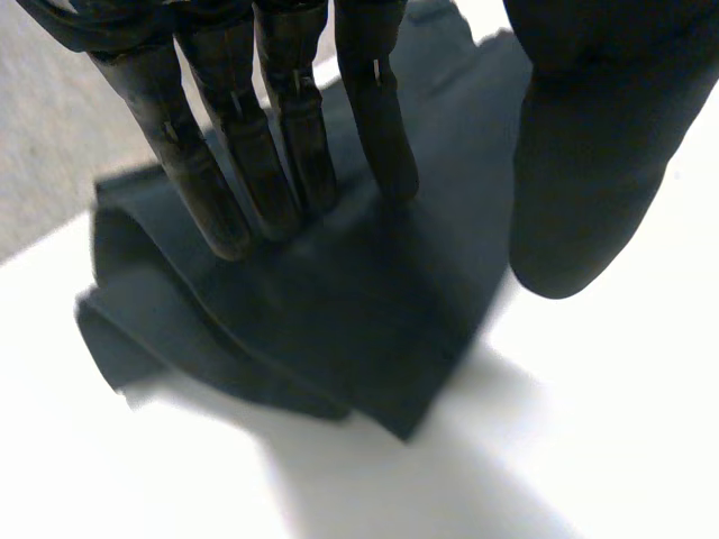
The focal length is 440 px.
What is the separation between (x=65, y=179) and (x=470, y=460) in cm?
63.1

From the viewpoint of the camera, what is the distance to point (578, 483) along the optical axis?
0.260 m

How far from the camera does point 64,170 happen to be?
603 millimetres

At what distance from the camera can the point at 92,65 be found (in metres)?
0.588

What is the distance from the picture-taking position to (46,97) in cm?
57.2

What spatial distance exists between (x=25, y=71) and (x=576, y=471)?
731 millimetres

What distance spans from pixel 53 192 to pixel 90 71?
17.2 centimetres

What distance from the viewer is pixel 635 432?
0.270 m

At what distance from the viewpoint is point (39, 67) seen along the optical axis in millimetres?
561

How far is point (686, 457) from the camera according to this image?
10.11 inches

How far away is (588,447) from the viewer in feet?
0.888

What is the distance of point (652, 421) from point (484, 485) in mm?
112

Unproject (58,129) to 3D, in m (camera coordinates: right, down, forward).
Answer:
(-0.406, -0.193, 0.588)

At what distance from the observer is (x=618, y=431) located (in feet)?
0.894

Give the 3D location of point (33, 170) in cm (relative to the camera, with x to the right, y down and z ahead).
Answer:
(-43.9, -13.8, 58.6)

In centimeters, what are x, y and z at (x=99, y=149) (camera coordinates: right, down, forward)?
(-36.9, -17.4, 61.7)

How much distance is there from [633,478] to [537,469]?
5.2 cm
